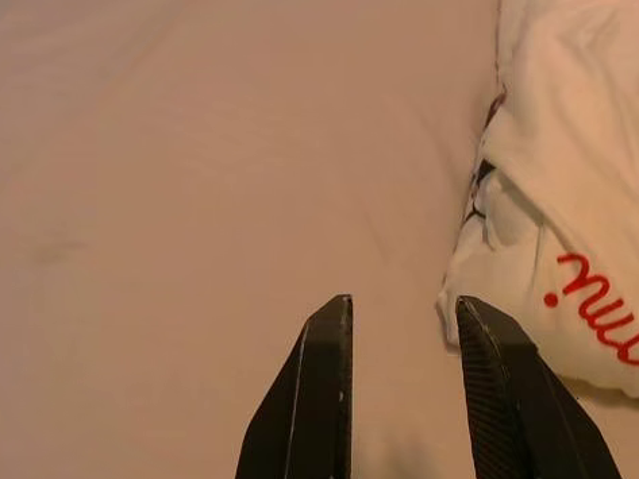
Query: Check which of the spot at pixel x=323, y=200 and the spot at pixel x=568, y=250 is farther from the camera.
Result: The spot at pixel x=323, y=200.
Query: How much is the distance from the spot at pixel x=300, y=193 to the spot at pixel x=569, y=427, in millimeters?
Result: Approximately 327 mm.
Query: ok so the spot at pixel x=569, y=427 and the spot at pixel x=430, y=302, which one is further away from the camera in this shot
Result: The spot at pixel x=430, y=302.
